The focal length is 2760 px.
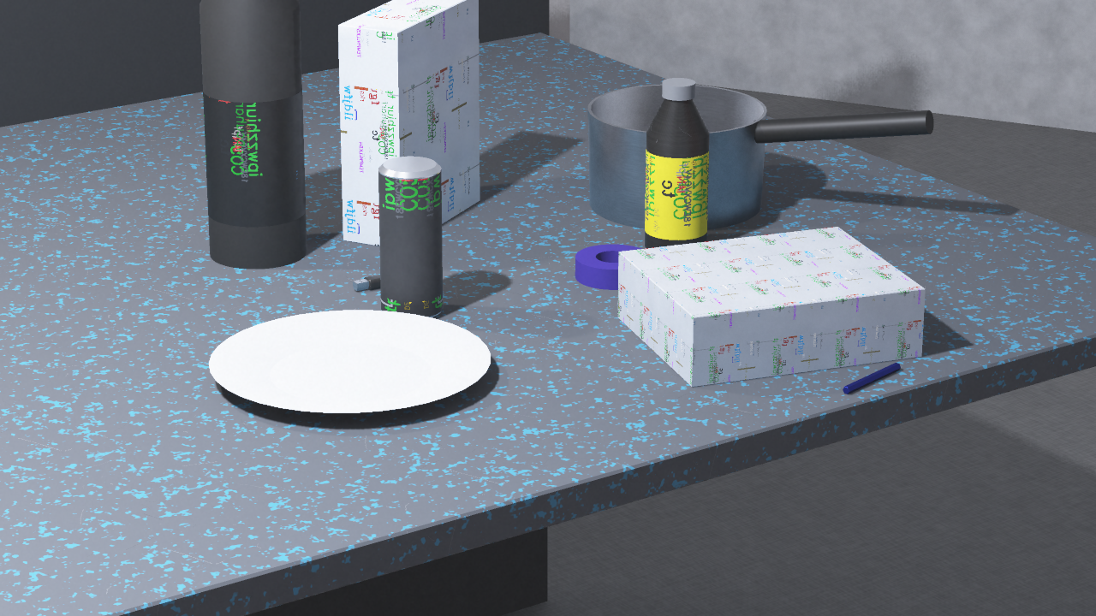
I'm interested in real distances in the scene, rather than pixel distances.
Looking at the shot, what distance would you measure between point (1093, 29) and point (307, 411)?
3574 mm

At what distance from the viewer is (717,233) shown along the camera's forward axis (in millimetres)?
2566

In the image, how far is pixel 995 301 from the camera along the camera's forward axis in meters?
2.396

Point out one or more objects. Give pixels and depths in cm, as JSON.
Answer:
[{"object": "plug", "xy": [367, 283], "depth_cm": 241.4}, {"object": "can", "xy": [411, 236], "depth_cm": 231.2}]

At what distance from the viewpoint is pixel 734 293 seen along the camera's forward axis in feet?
7.342

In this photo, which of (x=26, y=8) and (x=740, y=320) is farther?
(x=26, y=8)

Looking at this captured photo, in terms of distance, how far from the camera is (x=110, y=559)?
1.906m

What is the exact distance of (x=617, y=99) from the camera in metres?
2.675

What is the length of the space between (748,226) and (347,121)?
0.391 metres

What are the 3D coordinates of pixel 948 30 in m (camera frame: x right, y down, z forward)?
(0.803, -0.557, 5.528)

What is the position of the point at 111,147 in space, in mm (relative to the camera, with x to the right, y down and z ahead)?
(-445, -164, 2815)

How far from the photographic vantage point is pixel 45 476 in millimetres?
2039

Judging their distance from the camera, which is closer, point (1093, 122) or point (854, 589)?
point (854, 589)

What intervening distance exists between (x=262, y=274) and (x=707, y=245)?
0.406 meters

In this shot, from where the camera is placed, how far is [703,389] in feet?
7.227

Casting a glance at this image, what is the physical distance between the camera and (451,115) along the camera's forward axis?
2570mm

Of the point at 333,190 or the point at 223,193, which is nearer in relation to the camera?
the point at 223,193

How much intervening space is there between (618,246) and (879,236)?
0.853 feet
